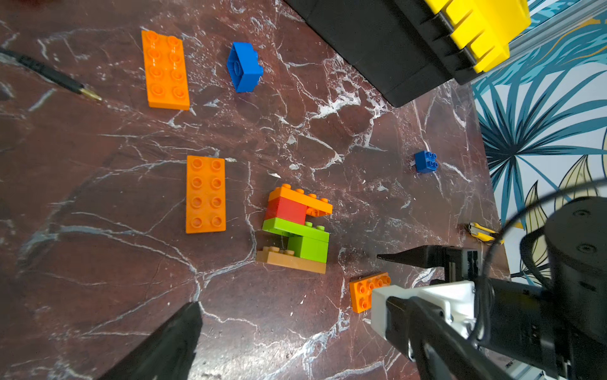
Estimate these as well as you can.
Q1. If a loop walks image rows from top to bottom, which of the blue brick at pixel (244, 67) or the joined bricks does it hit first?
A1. the blue brick

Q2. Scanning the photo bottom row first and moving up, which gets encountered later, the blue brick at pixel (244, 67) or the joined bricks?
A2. the blue brick

